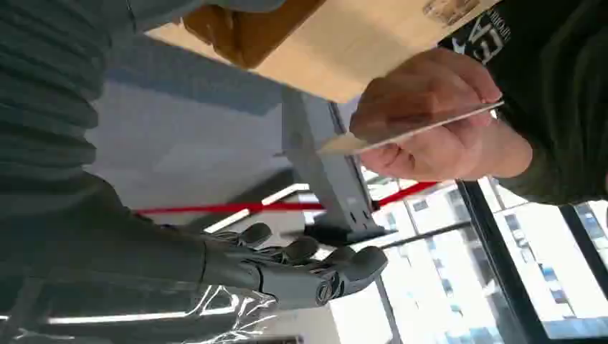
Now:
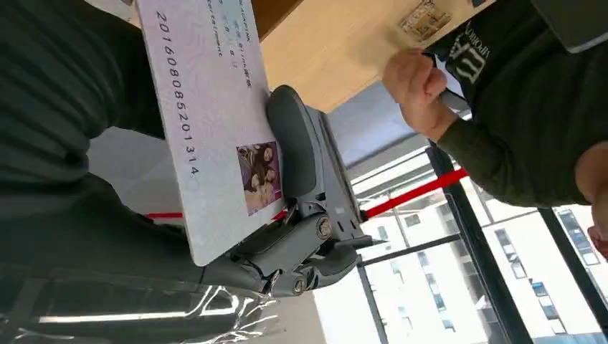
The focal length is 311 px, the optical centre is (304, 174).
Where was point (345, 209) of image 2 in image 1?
[357, 199]
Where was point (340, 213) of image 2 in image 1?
[353, 203]
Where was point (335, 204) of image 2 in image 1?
[347, 194]
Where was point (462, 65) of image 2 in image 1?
[479, 49]
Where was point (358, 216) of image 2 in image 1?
[370, 206]
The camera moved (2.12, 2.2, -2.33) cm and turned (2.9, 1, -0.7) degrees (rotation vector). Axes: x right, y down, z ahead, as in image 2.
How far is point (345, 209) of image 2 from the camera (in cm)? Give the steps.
In image 1: (357, 199)
Lens distortion: small
With the camera's turn undone = (357, 199) rotated by (-2.9, -1, 0.7) degrees = (351, 215)
Shift in x = 351 − 345 = 6 px, too small to triangulate
Estimated depth ≈ 142.3 cm
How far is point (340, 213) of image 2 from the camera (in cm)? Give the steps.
In image 1: (353, 203)
Lens distortion: small
With the camera's turn undone = (353, 203) rotated by (-2.9, -1, 0.7) degrees = (347, 219)
Shift in x = 347 − 340 = 7 px, too small to triangulate
Estimated depth ≈ 137.5 cm
